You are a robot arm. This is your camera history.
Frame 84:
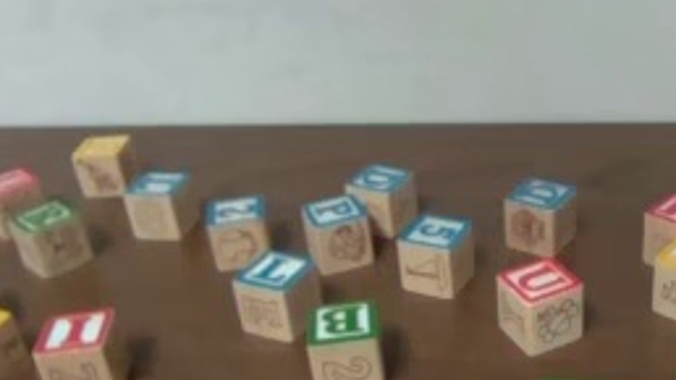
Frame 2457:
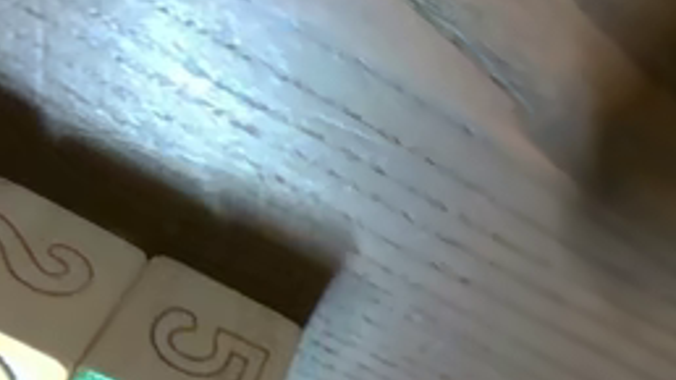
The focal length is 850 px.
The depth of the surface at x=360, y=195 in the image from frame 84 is 49 centimetres.
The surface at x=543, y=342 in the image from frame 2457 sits 15 centimetres from the camera.
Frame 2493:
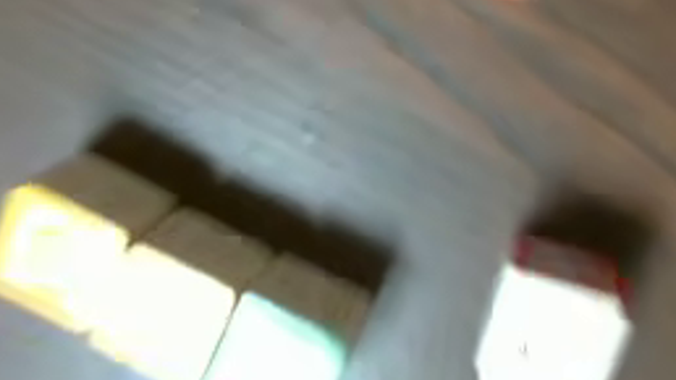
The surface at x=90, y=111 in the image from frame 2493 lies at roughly 24 centimetres from the camera.
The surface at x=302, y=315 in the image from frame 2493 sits 22 centimetres from the camera.
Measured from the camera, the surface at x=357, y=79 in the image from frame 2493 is 22 centimetres away.
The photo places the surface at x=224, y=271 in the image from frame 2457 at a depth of 16 centimetres.
